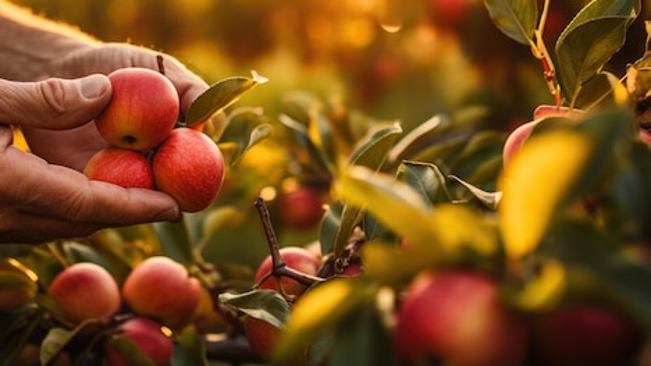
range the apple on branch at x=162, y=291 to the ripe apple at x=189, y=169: 9 centimetres
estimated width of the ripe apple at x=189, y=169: 5 centimetres
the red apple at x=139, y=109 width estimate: 5 centimetres
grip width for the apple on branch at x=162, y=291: 5 centimetres
